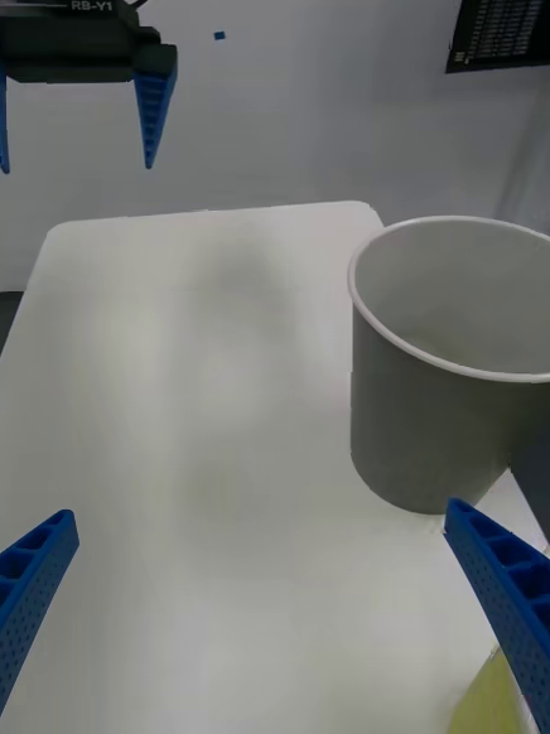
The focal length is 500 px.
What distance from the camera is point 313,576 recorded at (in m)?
0.46

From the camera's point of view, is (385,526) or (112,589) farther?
(385,526)

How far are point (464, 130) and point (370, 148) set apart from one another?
0.34m

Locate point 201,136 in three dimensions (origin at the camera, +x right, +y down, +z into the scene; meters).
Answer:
(-0.240, -0.749, 1.613)

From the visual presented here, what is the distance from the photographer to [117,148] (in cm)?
158.7

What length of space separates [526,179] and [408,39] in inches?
30.10

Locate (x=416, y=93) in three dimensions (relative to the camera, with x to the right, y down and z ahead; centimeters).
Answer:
(46.7, -90.0, 164.7)

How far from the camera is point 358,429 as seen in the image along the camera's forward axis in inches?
19.06

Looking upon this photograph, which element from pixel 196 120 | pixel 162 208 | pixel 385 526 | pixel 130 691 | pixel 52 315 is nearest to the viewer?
pixel 130 691

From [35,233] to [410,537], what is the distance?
1.71 m

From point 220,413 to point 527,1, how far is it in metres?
1.31

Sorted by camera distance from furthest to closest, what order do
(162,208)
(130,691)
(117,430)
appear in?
(162,208), (117,430), (130,691)

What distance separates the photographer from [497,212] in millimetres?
2043

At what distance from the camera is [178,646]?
413 millimetres

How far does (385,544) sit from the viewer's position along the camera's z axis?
0.48 meters

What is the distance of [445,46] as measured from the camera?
155.8cm

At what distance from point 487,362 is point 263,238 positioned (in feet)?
1.52

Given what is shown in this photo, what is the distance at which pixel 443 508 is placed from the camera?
48.8cm

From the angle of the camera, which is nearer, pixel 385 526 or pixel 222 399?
pixel 385 526

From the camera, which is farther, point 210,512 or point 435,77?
point 435,77

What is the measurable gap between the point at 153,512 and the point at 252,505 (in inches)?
4.01

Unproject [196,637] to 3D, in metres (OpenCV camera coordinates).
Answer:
(-0.068, 0.233, 0.418)

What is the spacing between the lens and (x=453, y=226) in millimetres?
460
